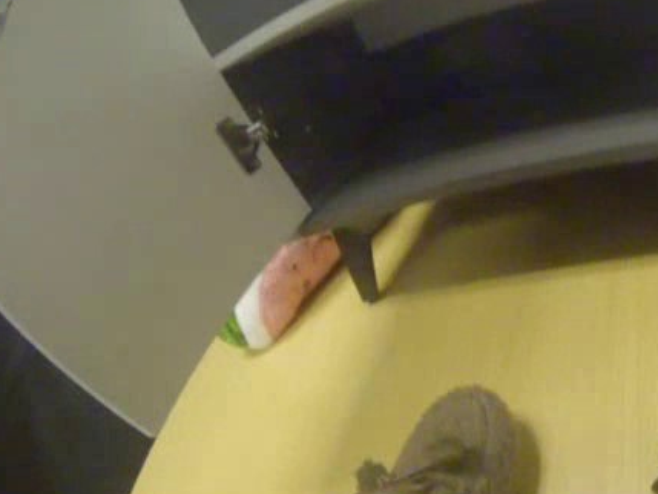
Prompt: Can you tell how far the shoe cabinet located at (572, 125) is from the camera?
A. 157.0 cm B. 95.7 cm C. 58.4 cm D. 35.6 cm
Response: D

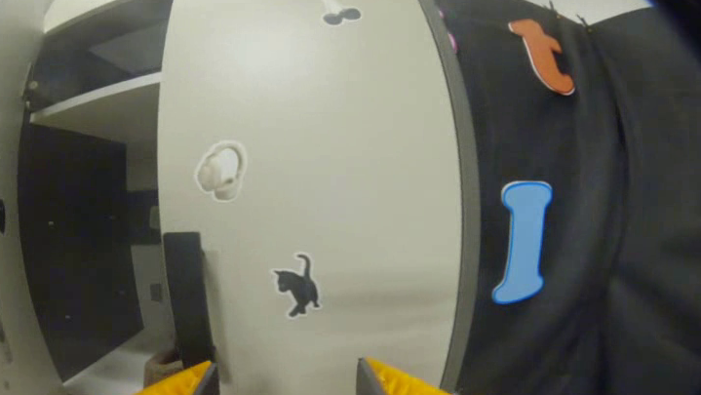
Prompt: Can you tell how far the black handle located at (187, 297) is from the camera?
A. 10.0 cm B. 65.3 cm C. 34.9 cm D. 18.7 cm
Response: D

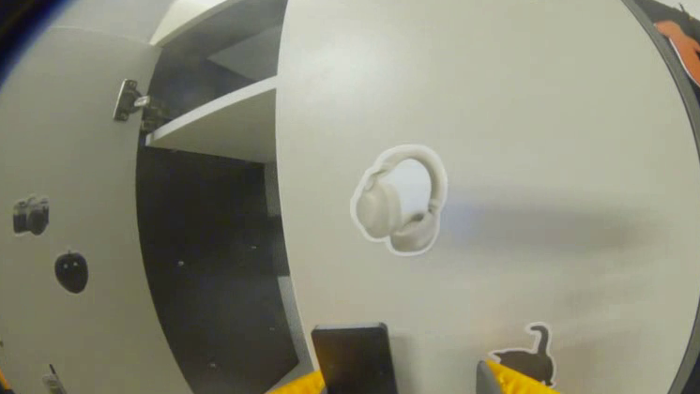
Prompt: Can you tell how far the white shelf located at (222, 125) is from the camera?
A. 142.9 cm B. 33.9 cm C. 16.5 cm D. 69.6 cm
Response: B

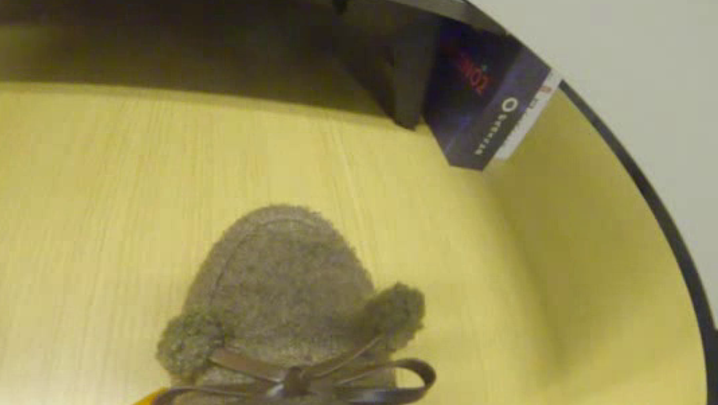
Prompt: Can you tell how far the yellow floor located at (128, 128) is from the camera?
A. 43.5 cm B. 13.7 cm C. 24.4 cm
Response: C

